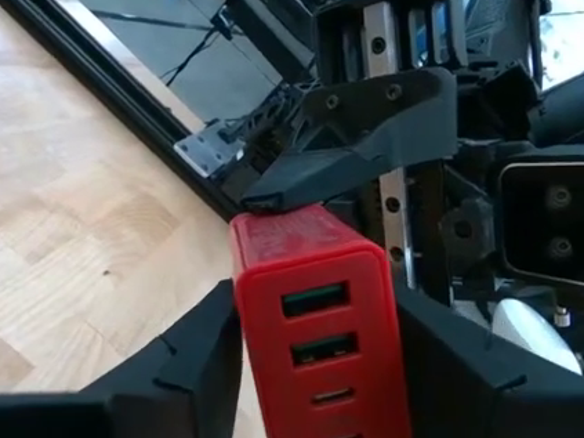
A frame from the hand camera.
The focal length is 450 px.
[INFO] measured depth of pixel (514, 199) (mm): 169
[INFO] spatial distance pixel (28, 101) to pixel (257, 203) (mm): 357
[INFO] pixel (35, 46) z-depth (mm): 446
